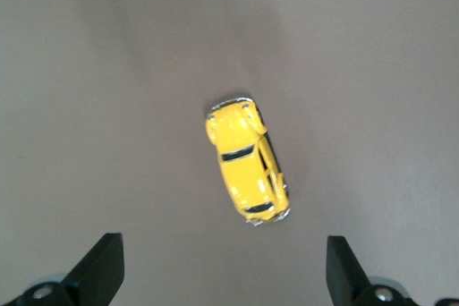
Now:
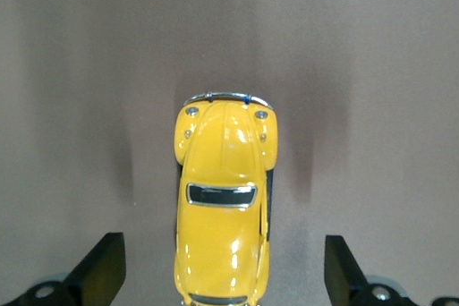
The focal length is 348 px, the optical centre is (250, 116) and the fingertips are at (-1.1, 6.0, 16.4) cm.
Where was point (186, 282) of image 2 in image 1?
[240, 203]
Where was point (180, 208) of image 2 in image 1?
[221, 166]
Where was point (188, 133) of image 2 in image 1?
[213, 129]
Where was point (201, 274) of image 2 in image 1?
[245, 196]
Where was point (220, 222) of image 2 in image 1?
[242, 167]
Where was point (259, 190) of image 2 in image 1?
[256, 144]
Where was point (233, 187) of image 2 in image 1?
[242, 148]
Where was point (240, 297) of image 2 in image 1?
[270, 202]
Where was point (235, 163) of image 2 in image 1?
[239, 135]
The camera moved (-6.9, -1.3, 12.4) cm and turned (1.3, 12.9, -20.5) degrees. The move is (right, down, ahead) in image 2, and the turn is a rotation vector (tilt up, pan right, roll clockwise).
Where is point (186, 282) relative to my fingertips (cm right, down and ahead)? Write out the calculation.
Same point in image 1: (240, 203)
Lens distortion: small
Corrected for the turn = (240, 203) rotated by (-1.3, -12.9, 20.5) degrees = (128, 191)
Shift in y = 191 − 282 = -91 px
Pixels from centre = 191 − 116 = 75 px
Depth = (focal length × move down − pixels from centre × move ahead) / shift = (348 × (-1.3) − 75 × 12.4) / (-91) = (-452.4 − 930) / (-91) = -1382.4 / (-91) = 15.2 cm
Right of the camera = (x − centre x) × depth / focal length = (186 − 250) × 15.2 / 348 = -2.8 cm
Down from the camera = (y − centre y) × depth / focal length = (282 − 116) × 15.2 / 348 = 7.3 cm
Offset = (right, down, depth) − fingertips = (-2.8, 7.3, 15.2) − (-1.1, 6.0, 16.4) = (-1.7, 1.3, -1.2) cm
If I closed now, would that point be between the fingertips? maybe
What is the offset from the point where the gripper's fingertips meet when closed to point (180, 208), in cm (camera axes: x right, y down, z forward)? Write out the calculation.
Same point in image 1: (221, 166)
Lens distortion: small
Corrected for the turn = (221, 166) rotated by (-1.3, -12.9, 20.5) degrees = (122, 148)
Shift in y = 148 − 208 = -60 px
Pixels from centre = 148 − 116 = 32 px
Depth = (focal length × move down − pixels from centre × move ahead) / shift = (348 × (-1.3) − 32 × 12.4) / (-60) = (-452.4 − 396.8) / (-60) = -849.2 / (-60) = 14.2 cm
Right of the camera = (x − centre x) × depth / focal length = (180 − 250) × 14.2 / 348 = -2.9 cm
Down from the camera = (y − centre y) × depth / focal length = (208 − 116) × 14.2 / 348 = 3.8 cm
Offset = (right, down, depth) − fingertips = (-2.9, 3.8, 14.2) − (-1.1, 6.0, 16.4) = (-1.8, -2.2, -2.2) cm
If I closed now, would that point be between the fingertips? no
